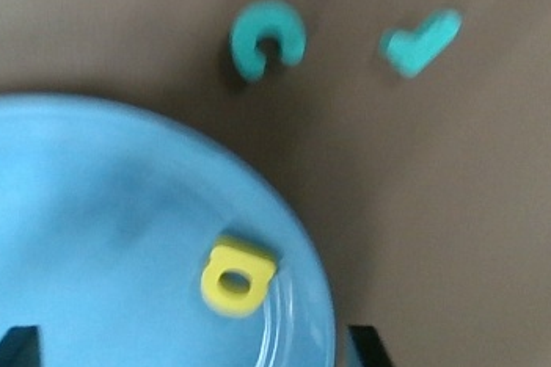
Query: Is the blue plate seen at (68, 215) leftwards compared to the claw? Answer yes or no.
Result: yes
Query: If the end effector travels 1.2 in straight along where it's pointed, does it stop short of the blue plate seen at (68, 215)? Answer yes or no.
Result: yes
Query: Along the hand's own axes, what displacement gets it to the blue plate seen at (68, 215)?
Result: left: 1.8 in, up: 0.9 in and forward: 1.9 in
